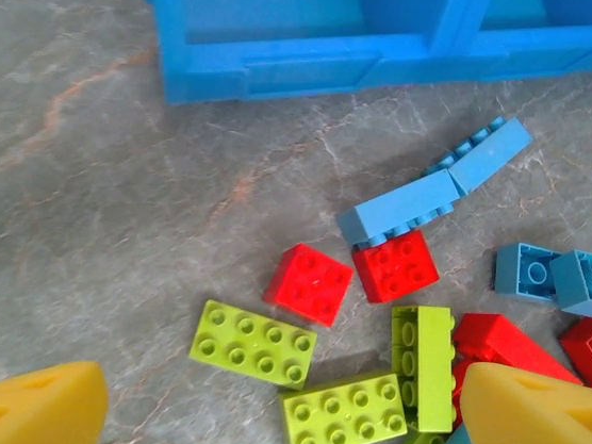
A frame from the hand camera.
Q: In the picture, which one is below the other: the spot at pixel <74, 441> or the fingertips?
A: The spot at pixel <74, 441>
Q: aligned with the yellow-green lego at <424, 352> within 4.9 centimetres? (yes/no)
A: No
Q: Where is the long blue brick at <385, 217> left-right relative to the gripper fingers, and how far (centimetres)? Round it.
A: 6 centimetres to the right
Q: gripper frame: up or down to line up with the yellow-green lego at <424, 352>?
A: Down
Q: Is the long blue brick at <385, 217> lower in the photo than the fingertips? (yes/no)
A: No
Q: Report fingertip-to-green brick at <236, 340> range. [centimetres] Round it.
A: 13 centimetres
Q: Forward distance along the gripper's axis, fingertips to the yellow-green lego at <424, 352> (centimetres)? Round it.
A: 10 centimetres
